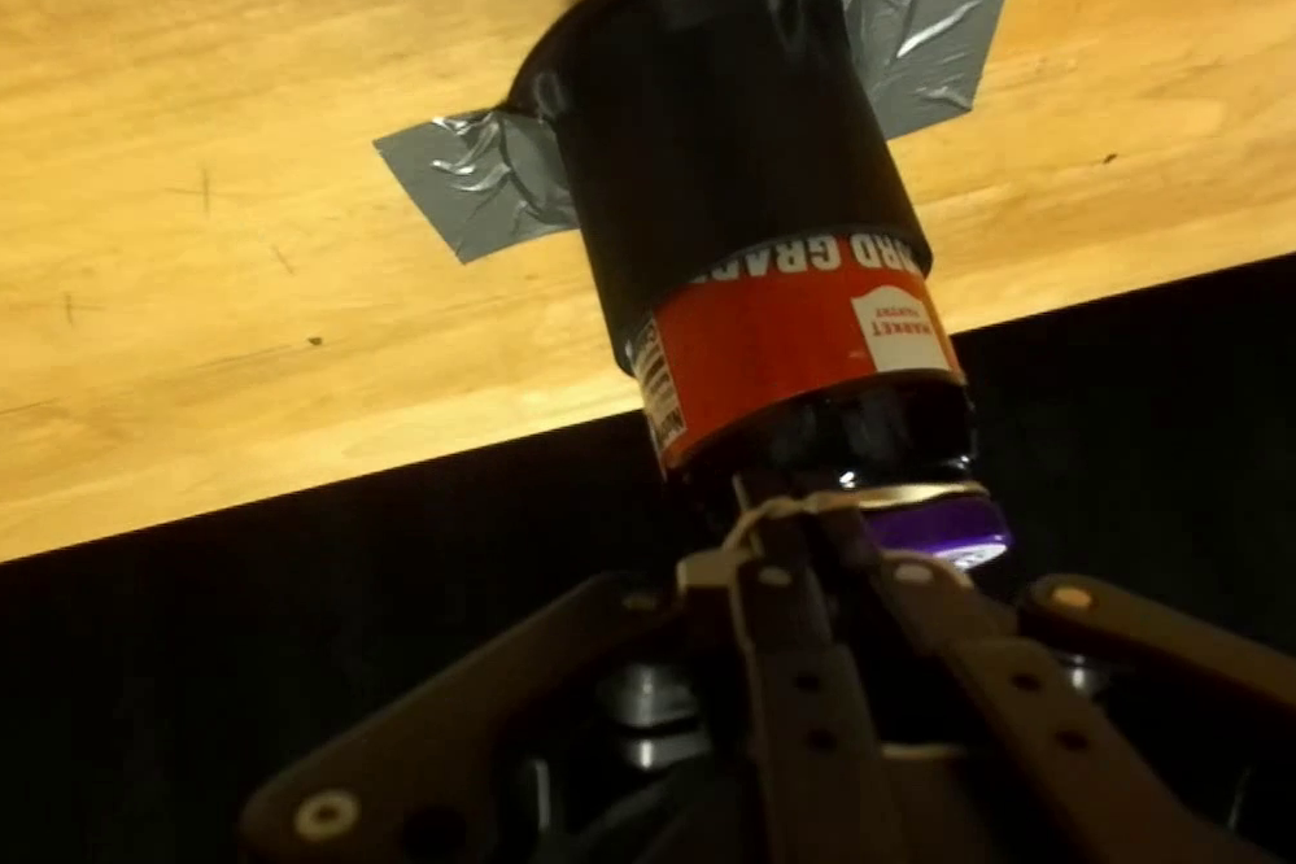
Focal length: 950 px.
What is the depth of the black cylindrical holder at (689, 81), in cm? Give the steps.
Actual size: about 7.3 cm
Edge pixels: (570, 188), (862, 92)
Size in pixels = sqrt((862 - 570)^2 + (188 - 92)^2) = 307 px
Depth = focal length * actual size / size in pixels = 950 * 7.3 / 307 = 22.6 cm
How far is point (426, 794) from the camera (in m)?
0.087
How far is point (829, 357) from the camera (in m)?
0.192
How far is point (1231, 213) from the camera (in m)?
0.429
